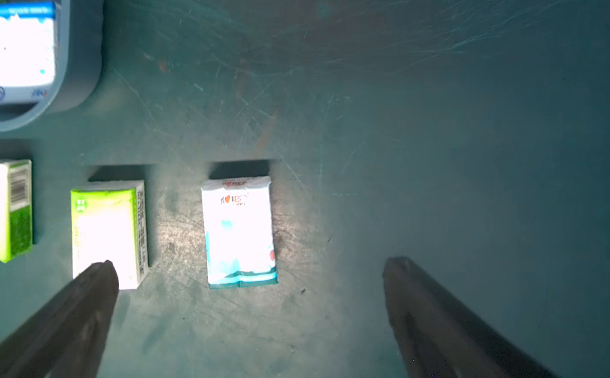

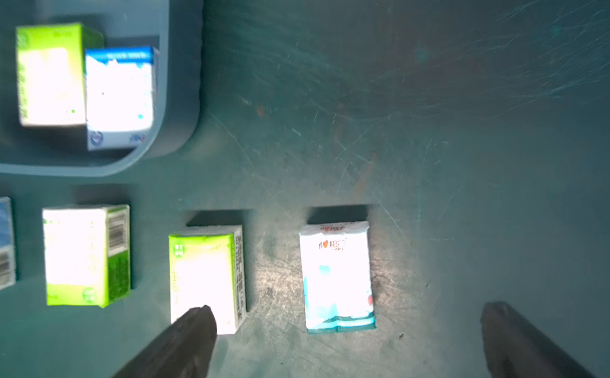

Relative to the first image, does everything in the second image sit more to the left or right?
right

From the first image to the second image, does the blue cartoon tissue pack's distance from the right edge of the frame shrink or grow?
shrink

